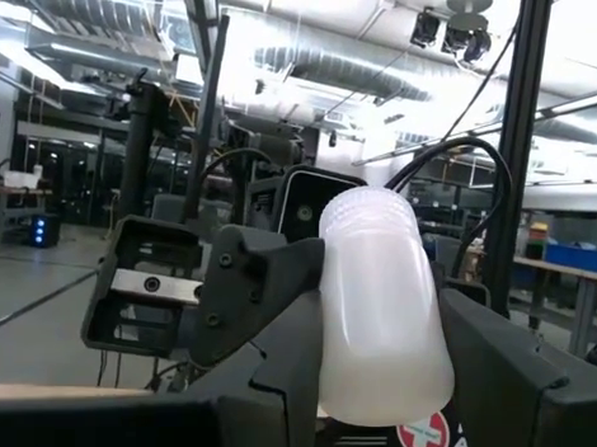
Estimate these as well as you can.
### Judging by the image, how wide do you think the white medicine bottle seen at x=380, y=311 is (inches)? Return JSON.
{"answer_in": 1.1}

